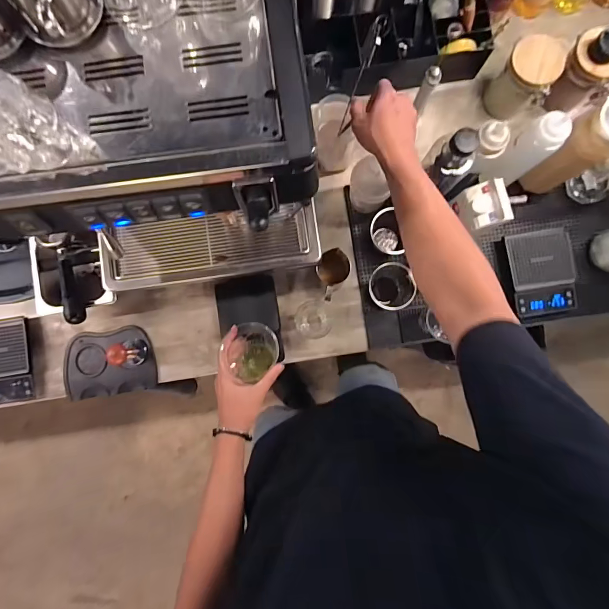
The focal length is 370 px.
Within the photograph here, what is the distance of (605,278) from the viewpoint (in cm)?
86.0

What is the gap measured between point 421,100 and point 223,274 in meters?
0.535

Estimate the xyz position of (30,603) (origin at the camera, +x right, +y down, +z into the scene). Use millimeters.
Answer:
(-1150, 1253, 1548)

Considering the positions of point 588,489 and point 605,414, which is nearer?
point 588,489

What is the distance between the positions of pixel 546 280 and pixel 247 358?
665 mm

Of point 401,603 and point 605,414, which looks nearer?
point 401,603

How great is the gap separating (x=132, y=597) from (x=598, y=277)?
199.1cm

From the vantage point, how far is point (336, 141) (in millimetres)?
790

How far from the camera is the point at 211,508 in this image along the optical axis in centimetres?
51.5

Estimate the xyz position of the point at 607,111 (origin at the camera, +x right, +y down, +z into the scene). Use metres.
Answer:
(0.497, -0.316, 0.606)

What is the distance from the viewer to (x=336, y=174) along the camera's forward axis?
2.781ft

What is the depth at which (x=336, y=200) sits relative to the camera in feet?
2.821

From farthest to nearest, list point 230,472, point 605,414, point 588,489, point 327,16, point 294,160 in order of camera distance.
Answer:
1. point 605,414
2. point 327,16
3. point 230,472
4. point 294,160
5. point 588,489

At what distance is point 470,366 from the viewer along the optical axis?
372 millimetres

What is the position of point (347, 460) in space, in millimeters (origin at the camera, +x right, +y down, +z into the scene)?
(58, 212, 502)

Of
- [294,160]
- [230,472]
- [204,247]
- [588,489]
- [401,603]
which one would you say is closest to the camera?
[588,489]

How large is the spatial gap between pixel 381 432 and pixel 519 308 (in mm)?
477

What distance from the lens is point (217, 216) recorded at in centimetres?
67.4

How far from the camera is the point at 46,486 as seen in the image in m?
1.590

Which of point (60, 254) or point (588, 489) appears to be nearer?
point (588, 489)

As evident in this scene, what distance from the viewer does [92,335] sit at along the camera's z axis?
0.846 meters

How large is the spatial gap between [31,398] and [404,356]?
1.236 metres

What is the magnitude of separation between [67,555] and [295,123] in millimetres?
2028
